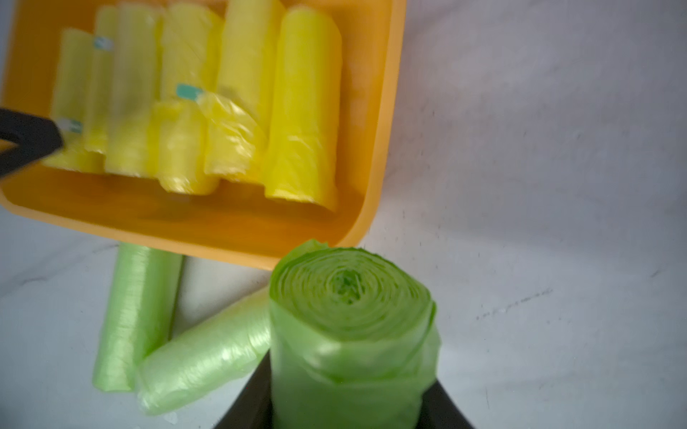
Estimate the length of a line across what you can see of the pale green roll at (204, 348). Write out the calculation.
Physical size: about 4.8 cm
Edges: (192, 327), (224, 383)
Size in pixels = sqrt((224 - 192)^2 + (383 - 327)^2) = 64 px
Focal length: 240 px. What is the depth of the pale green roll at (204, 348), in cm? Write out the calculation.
Depth = focal length * physical size / size in pixels = 240 * 4.8 / 64 = 18.0 cm
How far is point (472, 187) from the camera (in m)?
0.187
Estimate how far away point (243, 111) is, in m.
0.179
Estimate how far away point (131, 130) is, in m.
0.199
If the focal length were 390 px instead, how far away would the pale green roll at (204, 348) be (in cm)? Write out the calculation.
Depth = focal length * physical size / size in pixels = 390 * 4.8 / 64 = 29.2 cm
